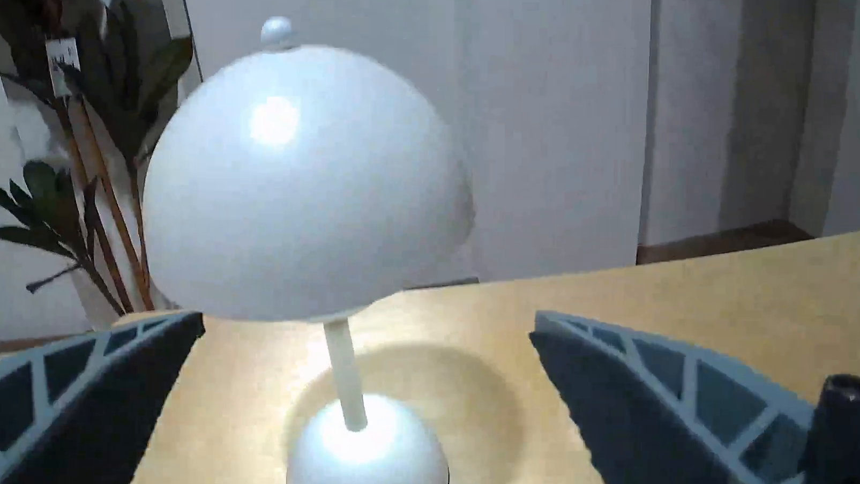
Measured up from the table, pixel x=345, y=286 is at 22.9 cm.
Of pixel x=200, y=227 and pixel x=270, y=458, pixel x=200, y=227 is higher.
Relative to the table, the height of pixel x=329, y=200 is 26.1 cm.
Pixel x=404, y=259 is 23.0 cm above the table.
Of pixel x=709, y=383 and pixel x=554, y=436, pixel x=554, y=436 is lower.
